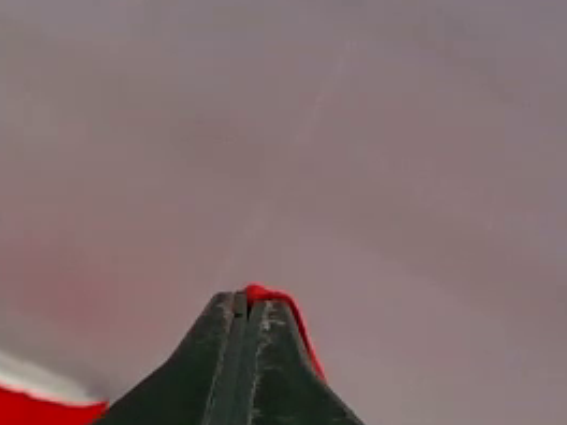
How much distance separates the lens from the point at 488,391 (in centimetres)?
93.3

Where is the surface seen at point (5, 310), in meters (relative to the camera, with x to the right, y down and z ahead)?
(-0.306, 0.108, 0.927)

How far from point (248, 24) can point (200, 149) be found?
13.2 cm

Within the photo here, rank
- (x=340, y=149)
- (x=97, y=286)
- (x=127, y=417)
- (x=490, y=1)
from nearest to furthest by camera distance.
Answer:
(x=127, y=417), (x=490, y=1), (x=340, y=149), (x=97, y=286)

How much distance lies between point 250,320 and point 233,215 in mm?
720

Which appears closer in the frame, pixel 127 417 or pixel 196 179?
pixel 127 417

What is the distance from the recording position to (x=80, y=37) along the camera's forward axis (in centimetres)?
76.1

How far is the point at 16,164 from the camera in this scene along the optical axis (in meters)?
0.83

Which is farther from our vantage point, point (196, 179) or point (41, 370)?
point (41, 370)

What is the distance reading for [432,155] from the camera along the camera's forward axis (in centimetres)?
79.5

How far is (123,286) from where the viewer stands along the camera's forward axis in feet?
2.94

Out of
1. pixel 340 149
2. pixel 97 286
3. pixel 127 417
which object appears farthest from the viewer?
pixel 97 286

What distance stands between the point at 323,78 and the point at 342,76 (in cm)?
1.8

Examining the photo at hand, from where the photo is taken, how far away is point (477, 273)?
85.7cm

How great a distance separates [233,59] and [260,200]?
0.484 ft

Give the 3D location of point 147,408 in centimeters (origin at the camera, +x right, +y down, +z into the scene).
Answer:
(-1.5, 2.1, 9.2)

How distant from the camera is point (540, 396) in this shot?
932 millimetres

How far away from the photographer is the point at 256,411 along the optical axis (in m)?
0.09

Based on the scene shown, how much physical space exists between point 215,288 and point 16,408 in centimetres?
23.5

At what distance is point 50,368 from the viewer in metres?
0.96

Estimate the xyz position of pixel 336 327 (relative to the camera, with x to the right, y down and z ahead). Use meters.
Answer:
(0.056, 0.123, 0.903)

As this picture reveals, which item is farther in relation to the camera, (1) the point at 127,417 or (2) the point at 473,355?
(2) the point at 473,355

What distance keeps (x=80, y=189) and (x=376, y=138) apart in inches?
11.72
